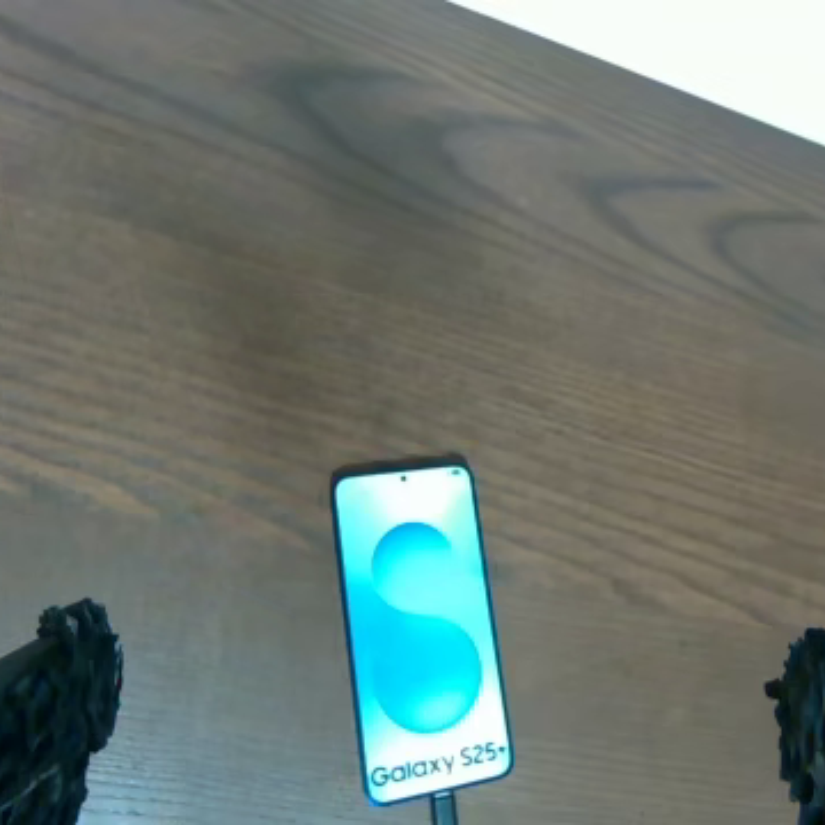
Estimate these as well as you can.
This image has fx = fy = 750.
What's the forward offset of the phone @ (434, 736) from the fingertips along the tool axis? Close to 183 millimeters.
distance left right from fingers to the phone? About 6 millimeters left.
